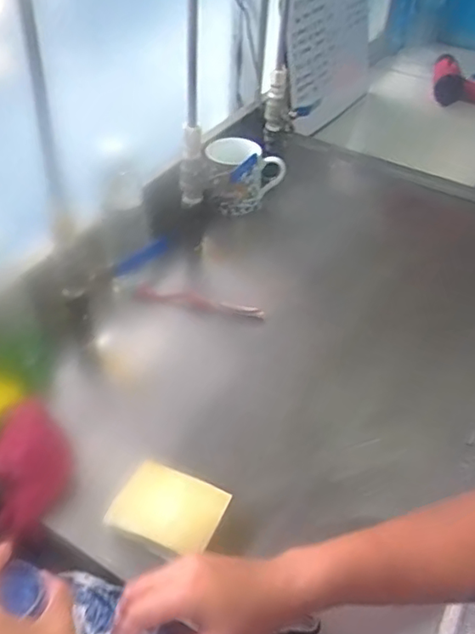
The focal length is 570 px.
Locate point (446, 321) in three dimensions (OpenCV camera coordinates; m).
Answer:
(0.296, 0.007, 0.799)

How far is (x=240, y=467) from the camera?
2.016 ft

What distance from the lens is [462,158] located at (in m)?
1.524

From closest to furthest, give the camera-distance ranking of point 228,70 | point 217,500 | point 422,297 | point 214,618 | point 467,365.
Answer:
1. point 214,618
2. point 217,500
3. point 467,365
4. point 422,297
5. point 228,70

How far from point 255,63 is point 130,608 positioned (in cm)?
92.9

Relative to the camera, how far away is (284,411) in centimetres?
67.7

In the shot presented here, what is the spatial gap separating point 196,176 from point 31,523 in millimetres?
485

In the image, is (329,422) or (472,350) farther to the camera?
(472,350)

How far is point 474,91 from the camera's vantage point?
4.455 feet

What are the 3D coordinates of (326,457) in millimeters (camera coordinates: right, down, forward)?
(100, 158, 635)

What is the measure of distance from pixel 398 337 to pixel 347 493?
0.831 feet

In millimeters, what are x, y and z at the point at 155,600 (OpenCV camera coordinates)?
(-57, 198, 396)

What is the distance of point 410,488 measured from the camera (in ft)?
2.013

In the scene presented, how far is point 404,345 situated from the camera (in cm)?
76.6

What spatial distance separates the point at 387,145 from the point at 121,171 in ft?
3.352

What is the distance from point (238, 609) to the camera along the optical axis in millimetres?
398

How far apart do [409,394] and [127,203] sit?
1.439ft

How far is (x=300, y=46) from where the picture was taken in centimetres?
112.0

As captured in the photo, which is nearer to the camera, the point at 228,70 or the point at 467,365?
the point at 467,365

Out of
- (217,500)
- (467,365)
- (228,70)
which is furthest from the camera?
(228,70)

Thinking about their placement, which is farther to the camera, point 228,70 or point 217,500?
point 228,70

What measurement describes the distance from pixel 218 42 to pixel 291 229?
372 millimetres

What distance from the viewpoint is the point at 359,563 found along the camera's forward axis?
0.427 m
